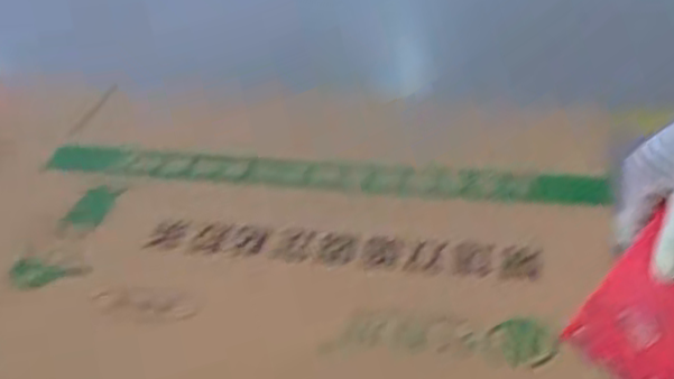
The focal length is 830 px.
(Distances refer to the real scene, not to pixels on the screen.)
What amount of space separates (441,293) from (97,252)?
21.36 inches

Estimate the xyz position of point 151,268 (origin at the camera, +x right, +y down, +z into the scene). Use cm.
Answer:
(-28.5, 12.2, 128.3)

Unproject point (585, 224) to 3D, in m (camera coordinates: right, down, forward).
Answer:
(0.367, 0.052, 1.210)

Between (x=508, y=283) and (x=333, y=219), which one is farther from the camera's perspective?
(x=333, y=219)

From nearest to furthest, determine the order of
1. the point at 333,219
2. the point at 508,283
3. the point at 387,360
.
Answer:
the point at 387,360, the point at 508,283, the point at 333,219

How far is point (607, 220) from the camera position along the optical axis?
3.972 feet

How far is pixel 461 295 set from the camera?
1.157m

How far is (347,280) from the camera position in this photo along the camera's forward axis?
120.9 centimetres

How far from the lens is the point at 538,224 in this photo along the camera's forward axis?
1.238 metres

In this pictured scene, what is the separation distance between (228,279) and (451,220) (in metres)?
0.352

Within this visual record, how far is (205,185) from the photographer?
1.419m

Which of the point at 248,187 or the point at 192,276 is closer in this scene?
the point at 192,276

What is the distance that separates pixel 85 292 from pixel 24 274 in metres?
0.106

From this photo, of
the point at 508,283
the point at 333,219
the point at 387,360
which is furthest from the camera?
the point at 333,219

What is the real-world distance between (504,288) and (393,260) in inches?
6.81

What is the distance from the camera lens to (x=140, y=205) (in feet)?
4.569

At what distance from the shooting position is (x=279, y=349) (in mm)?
1082

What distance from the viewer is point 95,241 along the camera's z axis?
1.325 metres

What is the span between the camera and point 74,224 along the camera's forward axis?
132.4cm

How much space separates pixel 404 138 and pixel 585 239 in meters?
0.494

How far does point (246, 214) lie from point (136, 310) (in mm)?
241

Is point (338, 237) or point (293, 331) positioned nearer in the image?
point (293, 331)

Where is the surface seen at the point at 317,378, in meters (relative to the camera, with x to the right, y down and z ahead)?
(-0.024, 0.236, 1.033)
